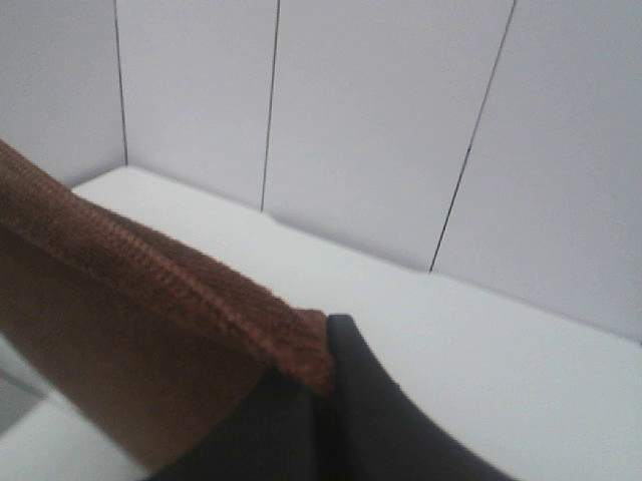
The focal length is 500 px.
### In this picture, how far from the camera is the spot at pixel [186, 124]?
0.888 meters

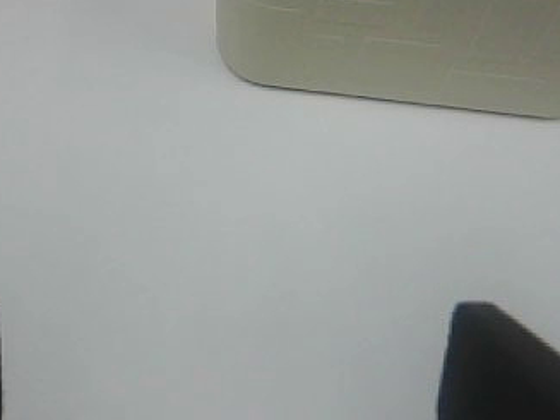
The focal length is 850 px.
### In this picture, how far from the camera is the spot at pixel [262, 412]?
0.373 meters

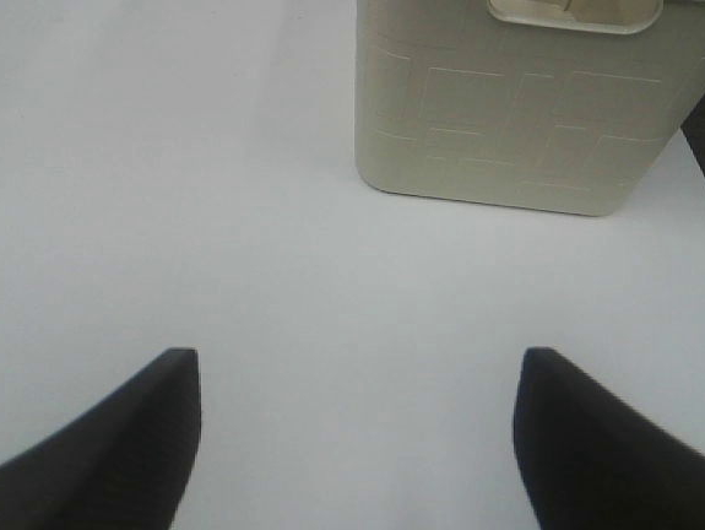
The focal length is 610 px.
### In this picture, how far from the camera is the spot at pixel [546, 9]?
0.606 meters

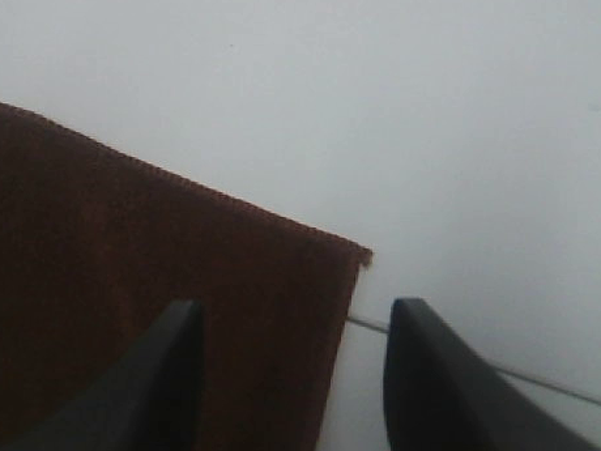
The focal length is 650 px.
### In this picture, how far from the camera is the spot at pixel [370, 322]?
0.220 meters

